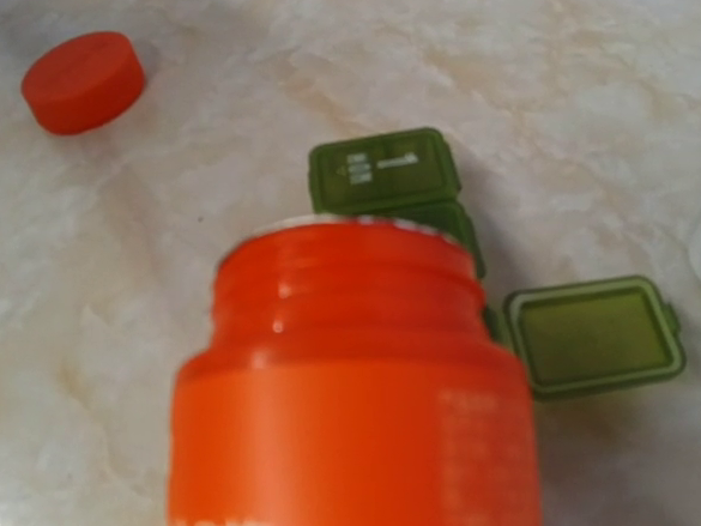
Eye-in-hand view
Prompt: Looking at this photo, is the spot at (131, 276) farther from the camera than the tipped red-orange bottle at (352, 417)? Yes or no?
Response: yes

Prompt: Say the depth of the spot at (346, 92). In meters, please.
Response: 0.231 m

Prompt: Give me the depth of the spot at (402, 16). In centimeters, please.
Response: 26.0 cm

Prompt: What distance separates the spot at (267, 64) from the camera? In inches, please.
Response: 9.8 in

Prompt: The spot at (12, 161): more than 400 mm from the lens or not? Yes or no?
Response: no

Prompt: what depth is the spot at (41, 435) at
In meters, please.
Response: 0.160 m

